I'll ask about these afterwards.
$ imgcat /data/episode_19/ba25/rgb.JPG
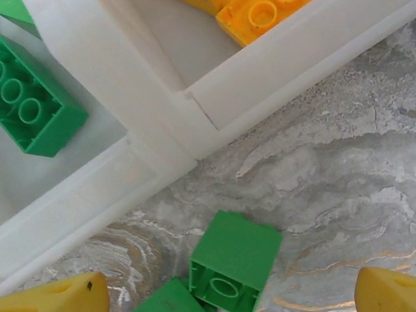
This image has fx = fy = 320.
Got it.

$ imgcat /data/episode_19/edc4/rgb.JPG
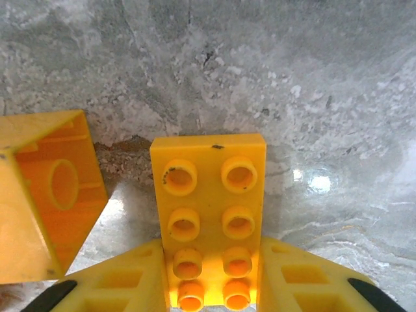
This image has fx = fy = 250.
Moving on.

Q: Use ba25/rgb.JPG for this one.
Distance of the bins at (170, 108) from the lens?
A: About 4.6 inches.
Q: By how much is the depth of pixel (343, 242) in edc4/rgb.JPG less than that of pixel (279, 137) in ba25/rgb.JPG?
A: 2.3 inches.
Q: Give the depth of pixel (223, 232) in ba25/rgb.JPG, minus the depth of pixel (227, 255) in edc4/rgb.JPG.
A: 2.3 inches.
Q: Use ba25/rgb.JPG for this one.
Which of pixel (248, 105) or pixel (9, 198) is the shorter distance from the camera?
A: Pixel (248, 105).
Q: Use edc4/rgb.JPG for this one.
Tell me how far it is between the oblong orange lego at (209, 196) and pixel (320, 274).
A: About 1.4 inches.
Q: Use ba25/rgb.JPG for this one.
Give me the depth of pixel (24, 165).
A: About 7.5 inches.
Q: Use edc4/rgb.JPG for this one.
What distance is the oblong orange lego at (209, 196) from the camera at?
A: About 2.9 inches.
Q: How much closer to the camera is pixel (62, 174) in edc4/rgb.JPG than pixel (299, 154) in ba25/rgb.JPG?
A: 3.4 inches.
